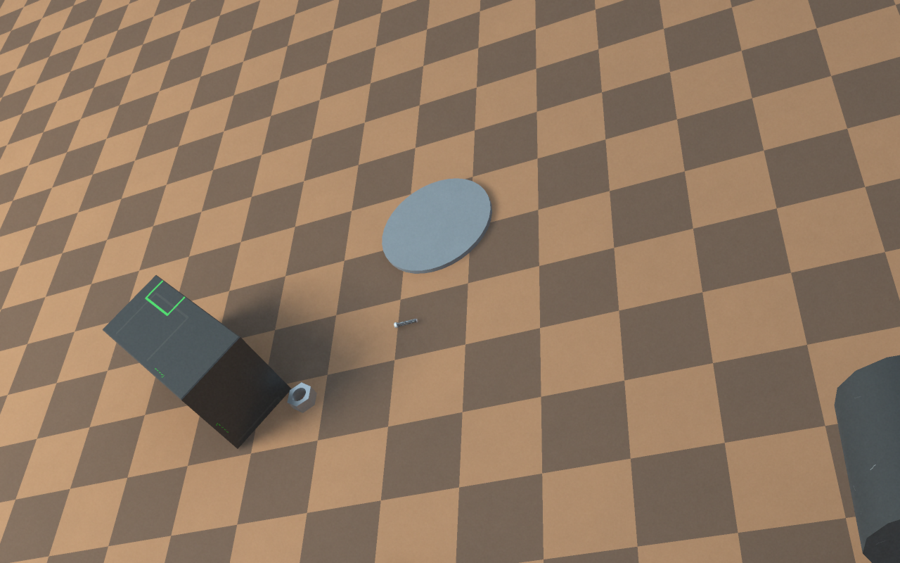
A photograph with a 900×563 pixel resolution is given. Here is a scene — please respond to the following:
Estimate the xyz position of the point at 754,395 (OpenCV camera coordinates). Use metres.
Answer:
(0.192, 0.072, 0.630)

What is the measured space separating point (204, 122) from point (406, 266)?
0.40 metres

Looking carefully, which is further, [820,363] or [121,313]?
[121,313]

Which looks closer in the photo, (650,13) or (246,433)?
(246,433)

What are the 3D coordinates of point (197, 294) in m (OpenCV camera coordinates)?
(-0.234, 0.012, 0.928)

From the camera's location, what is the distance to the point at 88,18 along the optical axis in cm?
141.9

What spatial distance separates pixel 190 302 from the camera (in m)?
0.80

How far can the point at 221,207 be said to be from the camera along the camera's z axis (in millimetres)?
998

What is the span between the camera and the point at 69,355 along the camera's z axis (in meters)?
0.95

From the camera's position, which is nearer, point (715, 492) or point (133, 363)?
point (715, 492)

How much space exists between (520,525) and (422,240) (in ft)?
0.93

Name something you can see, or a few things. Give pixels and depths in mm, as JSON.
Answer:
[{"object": "nut", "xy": [298, 394], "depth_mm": 789}, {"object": "coaster", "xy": [436, 226], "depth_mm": 843}]

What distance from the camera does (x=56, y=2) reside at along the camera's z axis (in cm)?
150.5

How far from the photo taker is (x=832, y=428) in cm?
59.6

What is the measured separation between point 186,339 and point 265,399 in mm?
77

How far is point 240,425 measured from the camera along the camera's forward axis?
0.78 m

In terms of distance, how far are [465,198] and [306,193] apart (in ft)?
0.60

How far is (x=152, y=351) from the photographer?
0.78 m
